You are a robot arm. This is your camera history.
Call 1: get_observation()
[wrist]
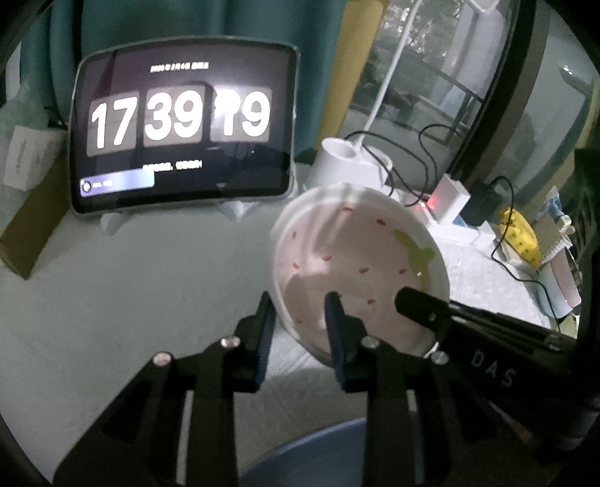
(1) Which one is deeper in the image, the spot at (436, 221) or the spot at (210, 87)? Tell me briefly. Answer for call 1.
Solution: Looks like the spot at (436, 221).
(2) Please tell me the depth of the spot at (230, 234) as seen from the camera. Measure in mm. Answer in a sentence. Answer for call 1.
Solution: I'd estimate 210 millimetres.
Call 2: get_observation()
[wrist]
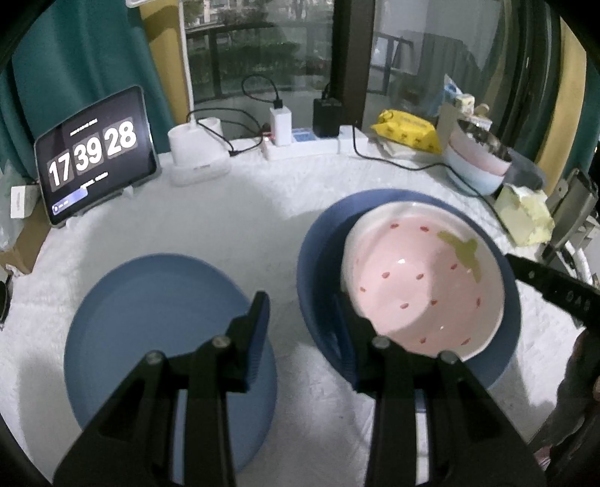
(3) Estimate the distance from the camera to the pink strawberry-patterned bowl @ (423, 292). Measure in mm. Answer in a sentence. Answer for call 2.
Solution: The depth is 167 millimetres.
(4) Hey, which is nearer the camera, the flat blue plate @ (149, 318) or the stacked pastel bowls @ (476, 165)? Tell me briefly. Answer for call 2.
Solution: Looks like the flat blue plate.
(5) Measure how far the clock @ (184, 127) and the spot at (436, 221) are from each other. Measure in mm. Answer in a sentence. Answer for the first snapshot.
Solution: It's about 320 millimetres.
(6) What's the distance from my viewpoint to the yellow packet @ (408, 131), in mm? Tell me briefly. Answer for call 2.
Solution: Around 352 millimetres.
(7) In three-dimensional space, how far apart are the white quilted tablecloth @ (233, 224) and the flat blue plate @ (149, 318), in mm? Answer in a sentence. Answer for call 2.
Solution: I'd say 143 millimetres.
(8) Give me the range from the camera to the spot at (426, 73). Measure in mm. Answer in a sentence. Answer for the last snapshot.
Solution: It's about 451 millimetres away.
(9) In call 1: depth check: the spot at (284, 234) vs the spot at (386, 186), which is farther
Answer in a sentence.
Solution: I think the spot at (386, 186).
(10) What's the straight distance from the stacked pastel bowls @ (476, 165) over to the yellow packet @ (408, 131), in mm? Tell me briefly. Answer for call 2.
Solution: approx 148 millimetres
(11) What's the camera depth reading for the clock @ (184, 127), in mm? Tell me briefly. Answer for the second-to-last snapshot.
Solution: Maybe 177 millimetres.
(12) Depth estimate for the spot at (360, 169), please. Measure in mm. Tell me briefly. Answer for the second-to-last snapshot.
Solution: Approximately 231 millimetres.
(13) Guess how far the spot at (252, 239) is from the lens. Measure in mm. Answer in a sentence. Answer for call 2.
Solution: It's about 248 millimetres away.
